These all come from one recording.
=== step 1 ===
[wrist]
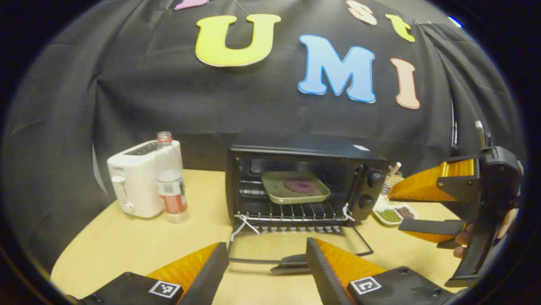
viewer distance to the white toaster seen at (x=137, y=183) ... 31 cm
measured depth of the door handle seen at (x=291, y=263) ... 24 cm
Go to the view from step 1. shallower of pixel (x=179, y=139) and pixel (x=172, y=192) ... pixel (x=172, y=192)
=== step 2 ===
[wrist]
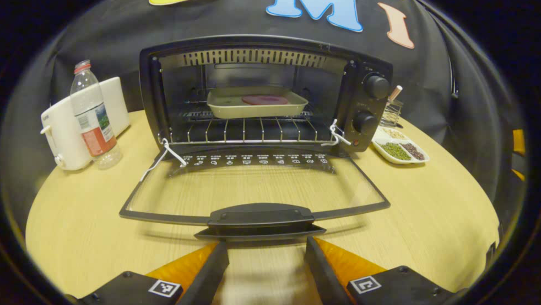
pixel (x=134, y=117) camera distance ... 43 cm
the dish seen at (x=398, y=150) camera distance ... 31 cm
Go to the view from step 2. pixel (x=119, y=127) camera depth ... 32 cm
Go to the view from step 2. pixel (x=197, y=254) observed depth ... 10 cm
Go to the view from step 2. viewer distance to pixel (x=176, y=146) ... 24 cm
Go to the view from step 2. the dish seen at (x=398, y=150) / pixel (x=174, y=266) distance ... 43 cm
